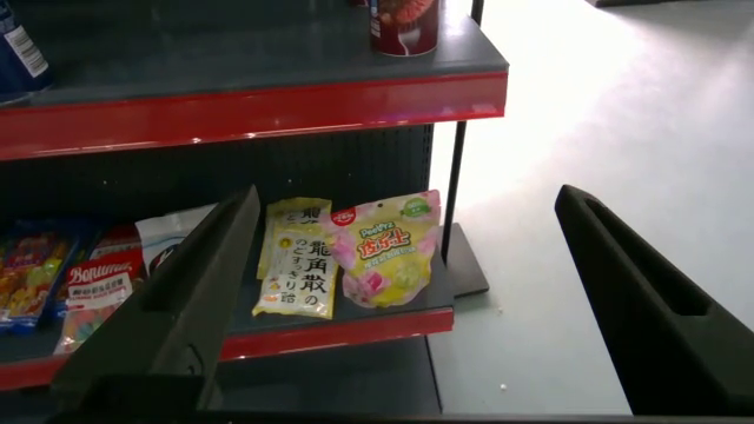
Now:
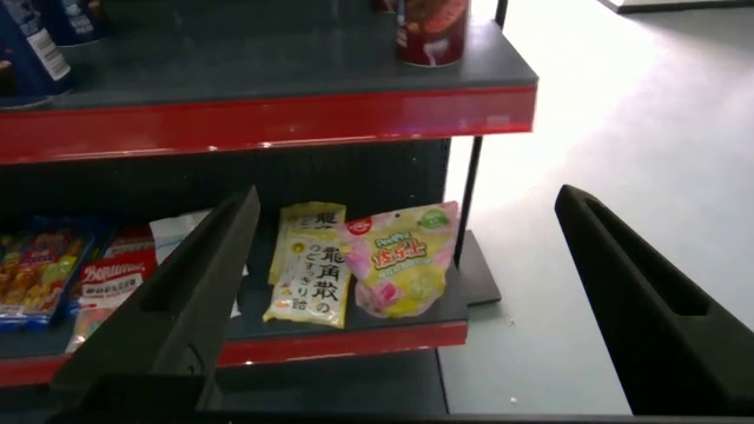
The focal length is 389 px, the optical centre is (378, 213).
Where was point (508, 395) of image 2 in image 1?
[498, 382]
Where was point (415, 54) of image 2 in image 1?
[389, 44]
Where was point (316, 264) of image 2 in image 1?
[303, 258]
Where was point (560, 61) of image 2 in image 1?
[542, 55]
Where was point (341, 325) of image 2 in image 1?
[329, 316]
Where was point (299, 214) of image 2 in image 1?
[285, 210]
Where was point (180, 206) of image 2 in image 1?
[166, 205]
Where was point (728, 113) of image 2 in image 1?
[705, 102]
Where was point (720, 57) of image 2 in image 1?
[696, 48]
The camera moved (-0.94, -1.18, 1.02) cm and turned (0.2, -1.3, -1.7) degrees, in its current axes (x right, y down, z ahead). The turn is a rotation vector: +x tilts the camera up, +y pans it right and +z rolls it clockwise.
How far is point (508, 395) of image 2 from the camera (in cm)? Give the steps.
In image 1: (498, 382)
Lens distortion: small
Corrected for the turn = (498, 382) rotated by (-0.2, 1.3, 1.7) degrees = (503, 388)
Disparity in y = 388 - 395 = -7 px, too small to triangulate
Depth by eye ~ 102.8 cm
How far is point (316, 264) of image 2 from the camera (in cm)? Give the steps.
In image 1: (303, 258)
Lens distortion: small
Corrected for the turn = (303, 258) rotated by (-0.2, 1.3, 1.7) degrees = (311, 257)
Disparity in y = 257 - 264 = -7 px, too small to triangulate
Depth by eye ~ 69.8 cm
